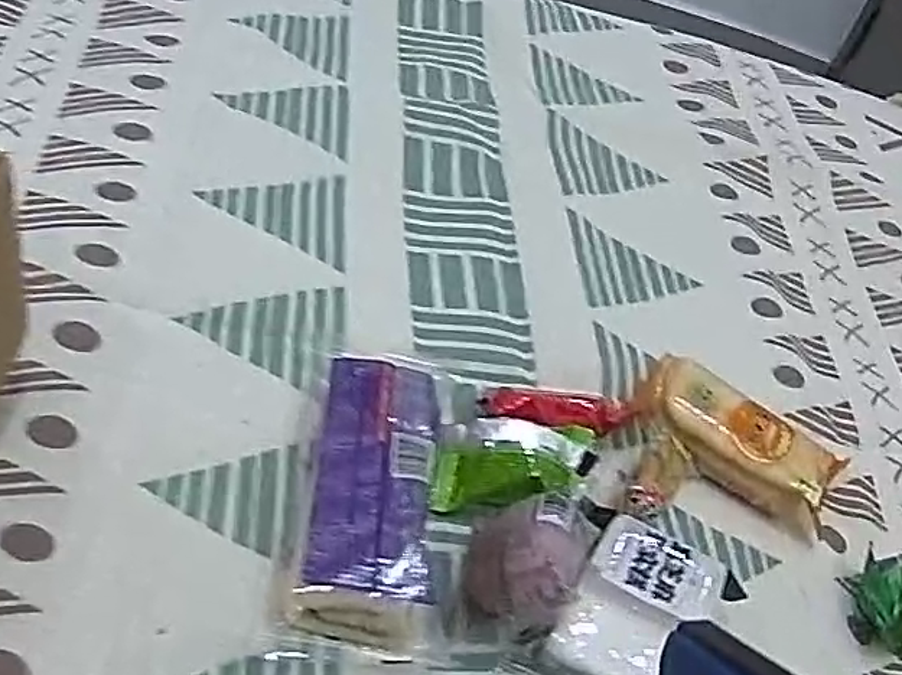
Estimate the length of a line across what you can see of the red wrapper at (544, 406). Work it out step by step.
True size: about 6.0 cm
Edge pixels: (482, 395), (627, 421)
Size in pixels = sqrt((627 - 482)^2 + (421 - 395)^2) = 147 px
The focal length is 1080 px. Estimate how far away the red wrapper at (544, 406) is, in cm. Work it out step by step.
Distance = focal length * true size / size in pixels = 1080 * 6.0 / 147 = 44.1 cm
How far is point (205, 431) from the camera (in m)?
0.391
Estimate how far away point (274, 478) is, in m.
0.384
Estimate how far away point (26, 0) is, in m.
0.575
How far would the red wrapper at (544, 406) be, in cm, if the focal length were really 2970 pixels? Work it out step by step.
Distance = focal length * true size / size in pixels = 2970 * 6.0 / 147 = 121.2 cm
